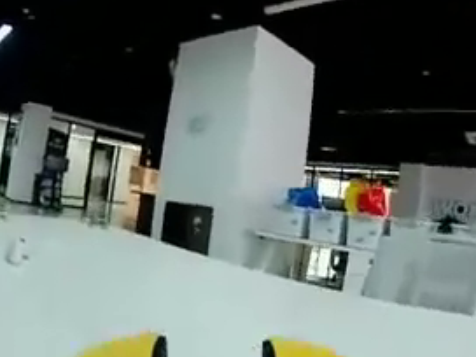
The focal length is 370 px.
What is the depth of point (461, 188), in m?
6.748
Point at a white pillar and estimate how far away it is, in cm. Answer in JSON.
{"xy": [240, 105], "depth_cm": 318.4}
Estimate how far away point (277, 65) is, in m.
3.436
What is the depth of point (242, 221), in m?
3.017
